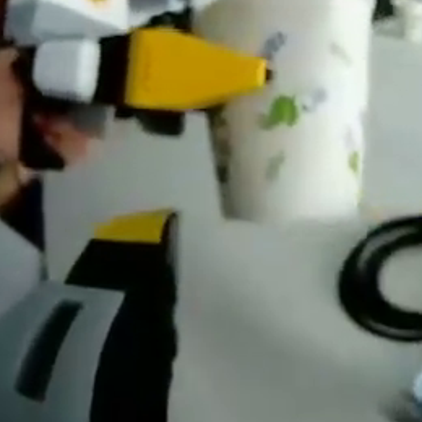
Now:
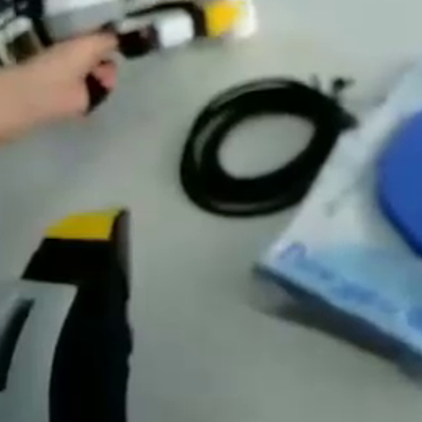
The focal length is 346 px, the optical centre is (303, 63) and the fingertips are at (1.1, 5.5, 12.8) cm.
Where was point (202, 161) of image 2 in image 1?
[362, 280]
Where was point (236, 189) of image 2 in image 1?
[389, 314]
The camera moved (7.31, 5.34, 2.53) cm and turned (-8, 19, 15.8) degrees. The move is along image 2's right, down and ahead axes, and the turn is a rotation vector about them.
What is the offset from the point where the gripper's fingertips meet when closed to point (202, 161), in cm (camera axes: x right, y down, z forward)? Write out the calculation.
In image 1: (362, 280)
Lens distortion: too large to triangulate
Depth by eye ≈ 21.0 cm
Right of the camera ≈ -6.6 cm
Down from the camera ≈ 6.3 cm
Offset = (right, down, depth) − fingertips = (-6.6, 6.3, 21.0) − (1.1, 5.5, 12.8) = (-7.7, 0.8, 8.2) cm
Between the fingers? no
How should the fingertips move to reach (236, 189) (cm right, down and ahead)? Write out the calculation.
In image 1: (389, 314)
Lens distortion: too large to triangulate
Depth by eye ≈ 18.7 cm
Right of the camera ≈ -3.9 cm
Down from the camera ≈ 7.3 cm
Offset = (right, down, depth) − fingertips = (-3.9, 7.3, 18.7) − (1.1, 5.5, 12.8) = (-5.0, 1.8, 5.9) cm
Between the fingers? no
